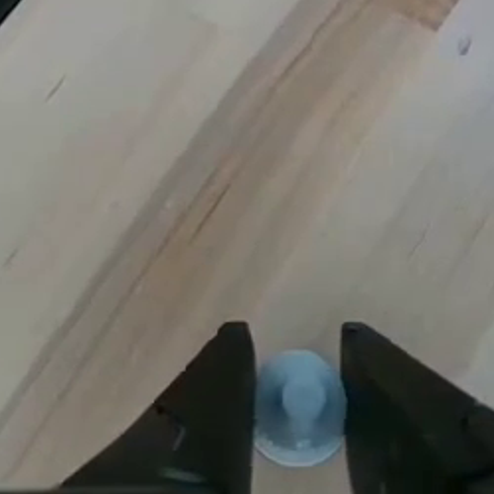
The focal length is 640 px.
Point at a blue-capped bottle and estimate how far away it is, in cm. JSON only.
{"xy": [297, 406], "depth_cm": 10.0}
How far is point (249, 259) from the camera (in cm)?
14.2
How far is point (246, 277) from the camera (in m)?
0.14
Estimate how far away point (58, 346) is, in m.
0.14
